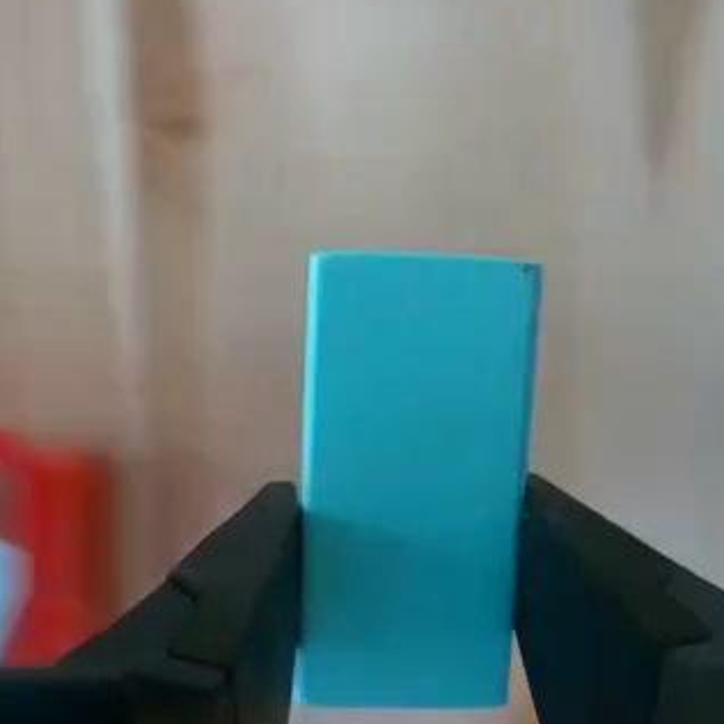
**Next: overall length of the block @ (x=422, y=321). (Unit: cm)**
About 6 centimetres.

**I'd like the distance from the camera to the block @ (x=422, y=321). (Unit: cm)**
About 9 centimetres.

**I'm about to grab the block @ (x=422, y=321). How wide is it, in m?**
About 0.03 metres.

